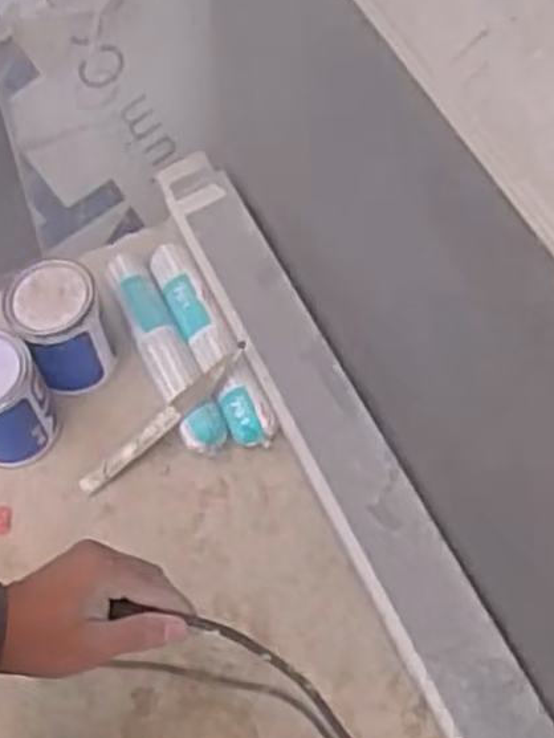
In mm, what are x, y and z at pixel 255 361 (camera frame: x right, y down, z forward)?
(-25, -6, 1047)

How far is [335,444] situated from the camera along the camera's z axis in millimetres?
1012

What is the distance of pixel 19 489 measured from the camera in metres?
1.052

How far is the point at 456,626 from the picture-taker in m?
0.888

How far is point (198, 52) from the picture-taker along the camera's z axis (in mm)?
1341

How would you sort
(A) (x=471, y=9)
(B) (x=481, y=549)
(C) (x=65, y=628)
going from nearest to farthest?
1. (C) (x=65, y=628)
2. (A) (x=471, y=9)
3. (B) (x=481, y=549)

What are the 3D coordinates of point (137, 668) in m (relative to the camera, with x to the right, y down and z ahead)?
(-0.136, 0.293, 0.920)

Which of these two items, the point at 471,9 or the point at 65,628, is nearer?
the point at 65,628

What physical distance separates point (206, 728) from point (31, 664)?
1.260ft

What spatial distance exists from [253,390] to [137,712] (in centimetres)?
35.2

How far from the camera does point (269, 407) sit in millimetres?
1033

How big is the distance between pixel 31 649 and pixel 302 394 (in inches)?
21.54

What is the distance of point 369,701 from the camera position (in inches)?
35.19

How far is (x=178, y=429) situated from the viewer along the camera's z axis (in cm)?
103.1

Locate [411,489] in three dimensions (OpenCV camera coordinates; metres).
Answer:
(0.131, 0.121, 0.965)

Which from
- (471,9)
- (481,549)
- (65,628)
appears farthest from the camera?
(481,549)

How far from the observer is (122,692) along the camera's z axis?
2.980 ft

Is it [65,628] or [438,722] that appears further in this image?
[438,722]

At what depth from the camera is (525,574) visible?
0.864 meters

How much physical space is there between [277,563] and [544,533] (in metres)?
0.269

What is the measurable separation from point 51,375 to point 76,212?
0.390m

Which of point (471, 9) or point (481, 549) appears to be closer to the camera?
point (471, 9)

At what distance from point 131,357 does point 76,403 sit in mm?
82
